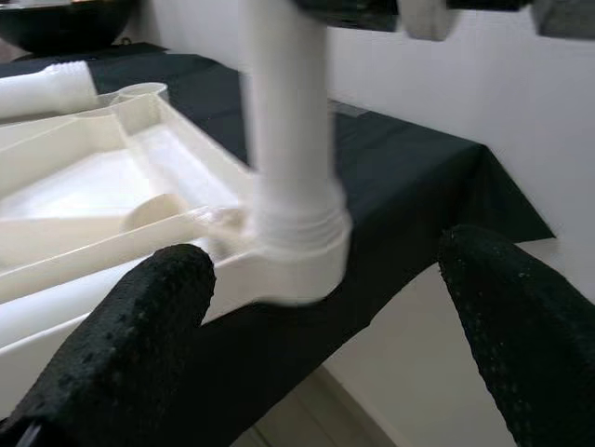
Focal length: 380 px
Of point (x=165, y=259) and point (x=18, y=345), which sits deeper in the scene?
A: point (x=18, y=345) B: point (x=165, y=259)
A: point (x=18, y=345)
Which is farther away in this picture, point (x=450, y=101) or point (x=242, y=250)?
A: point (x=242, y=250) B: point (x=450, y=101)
B: point (x=450, y=101)
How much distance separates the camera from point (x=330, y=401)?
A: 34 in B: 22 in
A: 34 in
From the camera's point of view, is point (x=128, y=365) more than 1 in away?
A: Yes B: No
A: Yes
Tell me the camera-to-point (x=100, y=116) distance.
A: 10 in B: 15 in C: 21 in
B: 15 in
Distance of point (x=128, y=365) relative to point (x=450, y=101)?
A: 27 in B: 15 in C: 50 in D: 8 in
B: 15 in
